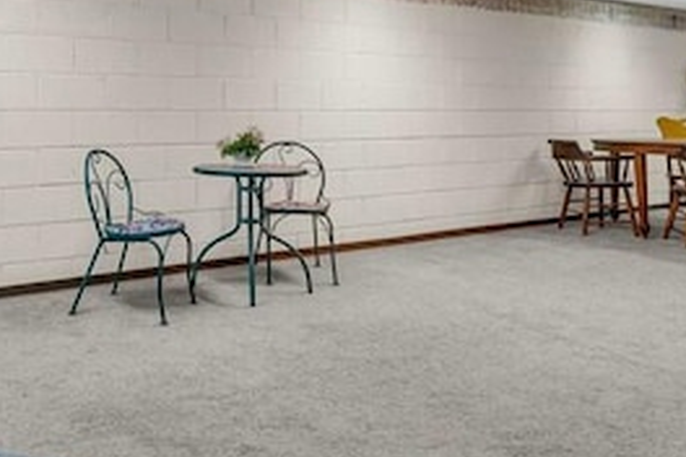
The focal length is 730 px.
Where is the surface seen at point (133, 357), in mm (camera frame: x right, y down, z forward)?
(-909, 553, 3158)

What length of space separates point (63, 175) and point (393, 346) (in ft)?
6.69

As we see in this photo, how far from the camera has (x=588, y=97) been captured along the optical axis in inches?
305

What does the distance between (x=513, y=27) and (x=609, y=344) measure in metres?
3.78

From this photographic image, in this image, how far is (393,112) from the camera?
5.95 m

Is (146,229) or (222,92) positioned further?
(222,92)

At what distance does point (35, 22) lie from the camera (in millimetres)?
3795

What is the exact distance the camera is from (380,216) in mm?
5963

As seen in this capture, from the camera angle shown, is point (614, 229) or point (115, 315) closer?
point (115, 315)

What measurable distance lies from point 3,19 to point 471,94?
408 cm

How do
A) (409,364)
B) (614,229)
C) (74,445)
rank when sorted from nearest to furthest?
(74,445), (409,364), (614,229)

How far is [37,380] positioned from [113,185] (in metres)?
1.73

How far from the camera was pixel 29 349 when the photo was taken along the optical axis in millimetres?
3123

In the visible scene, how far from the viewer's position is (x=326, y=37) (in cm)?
538

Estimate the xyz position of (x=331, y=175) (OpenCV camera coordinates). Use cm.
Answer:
(-12, -41, 556)

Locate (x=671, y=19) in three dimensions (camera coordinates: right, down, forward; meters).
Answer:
(3.35, -2.29, 8.65)

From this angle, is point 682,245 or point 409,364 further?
point 682,245

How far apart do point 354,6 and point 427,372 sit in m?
3.21

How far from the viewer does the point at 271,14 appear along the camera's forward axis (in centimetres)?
501

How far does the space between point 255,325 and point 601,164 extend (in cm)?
557

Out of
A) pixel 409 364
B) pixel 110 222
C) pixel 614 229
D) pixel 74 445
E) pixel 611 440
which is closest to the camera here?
pixel 74 445

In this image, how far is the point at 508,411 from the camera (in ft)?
9.65

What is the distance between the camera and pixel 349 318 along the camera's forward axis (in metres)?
3.99
